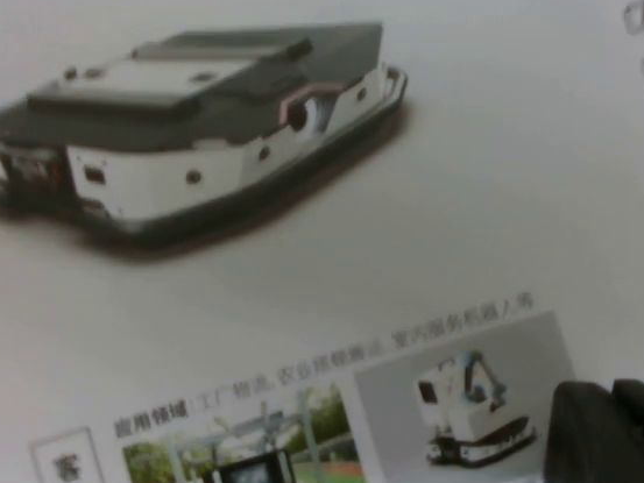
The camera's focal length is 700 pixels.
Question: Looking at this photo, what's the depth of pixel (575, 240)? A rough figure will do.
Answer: 0.12 m or so.

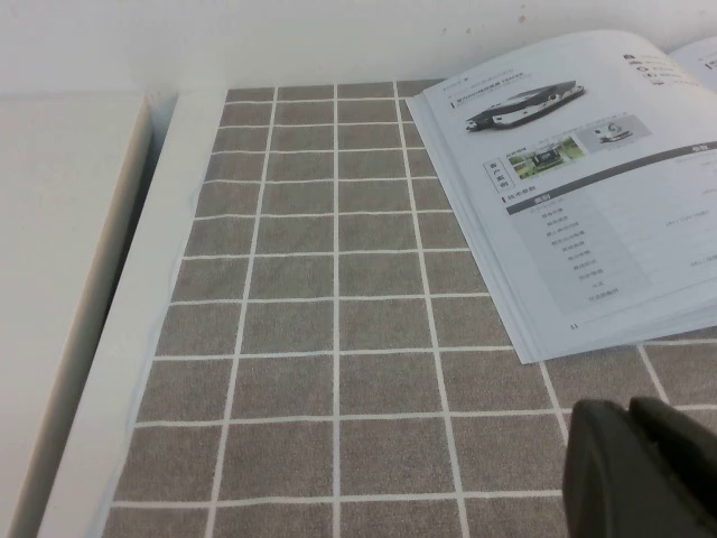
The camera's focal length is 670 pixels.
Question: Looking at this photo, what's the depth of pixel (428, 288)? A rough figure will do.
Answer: 0.37 m or so.

